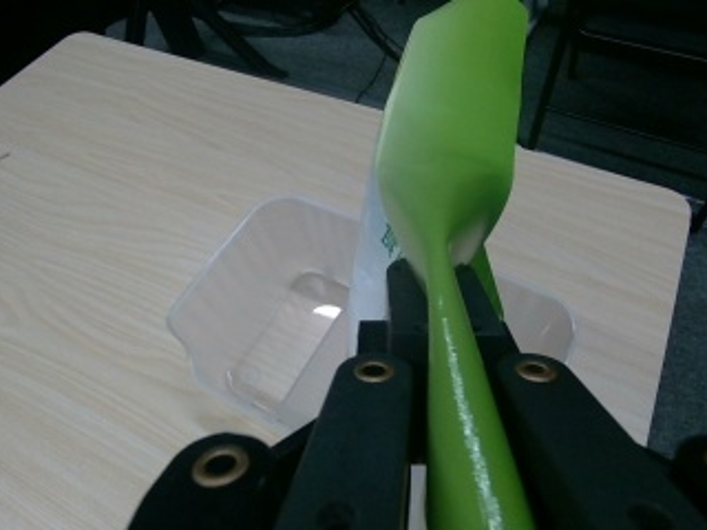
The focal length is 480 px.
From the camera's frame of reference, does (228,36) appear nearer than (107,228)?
No

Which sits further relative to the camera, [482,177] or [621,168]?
[621,168]

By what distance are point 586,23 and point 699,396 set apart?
781 millimetres

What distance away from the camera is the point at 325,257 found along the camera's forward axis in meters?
0.40

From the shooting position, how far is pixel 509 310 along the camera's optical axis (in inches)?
12.56

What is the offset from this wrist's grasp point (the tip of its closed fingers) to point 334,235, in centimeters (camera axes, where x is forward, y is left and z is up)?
(25.2, 2.9, 2.9)

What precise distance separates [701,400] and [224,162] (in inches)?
38.37

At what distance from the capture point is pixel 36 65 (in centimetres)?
65.4

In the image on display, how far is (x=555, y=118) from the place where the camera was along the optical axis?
4.326 ft

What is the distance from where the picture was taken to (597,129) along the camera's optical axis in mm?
1278

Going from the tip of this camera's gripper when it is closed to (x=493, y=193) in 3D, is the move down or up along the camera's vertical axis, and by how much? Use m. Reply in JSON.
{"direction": "up", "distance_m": 0.025}

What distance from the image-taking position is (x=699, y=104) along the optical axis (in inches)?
50.61

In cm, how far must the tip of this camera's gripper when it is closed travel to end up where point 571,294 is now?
31.6

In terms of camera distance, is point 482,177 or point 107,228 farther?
point 107,228

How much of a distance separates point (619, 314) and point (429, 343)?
35.1 centimetres

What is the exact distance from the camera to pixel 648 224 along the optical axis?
1.342 ft

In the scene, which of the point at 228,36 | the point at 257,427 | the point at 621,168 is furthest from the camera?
the point at 228,36

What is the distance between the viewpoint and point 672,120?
4.169 ft

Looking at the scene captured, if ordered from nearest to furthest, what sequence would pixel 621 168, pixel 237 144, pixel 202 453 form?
pixel 202 453 < pixel 237 144 < pixel 621 168

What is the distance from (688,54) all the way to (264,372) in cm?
96.9

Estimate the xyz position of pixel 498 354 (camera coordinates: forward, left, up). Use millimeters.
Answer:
(80, -25, -15)

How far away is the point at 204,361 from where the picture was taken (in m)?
0.36

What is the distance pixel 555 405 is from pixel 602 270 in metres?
0.38

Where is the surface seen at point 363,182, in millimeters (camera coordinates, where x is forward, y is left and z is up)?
(475, -11, 82)

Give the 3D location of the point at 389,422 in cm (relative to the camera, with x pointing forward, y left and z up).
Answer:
(6.1, -0.5, -2.0)

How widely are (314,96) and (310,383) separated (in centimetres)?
36.1

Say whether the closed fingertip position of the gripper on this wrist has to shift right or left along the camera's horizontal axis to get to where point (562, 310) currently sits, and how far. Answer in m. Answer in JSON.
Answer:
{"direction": "right", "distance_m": 0.111}
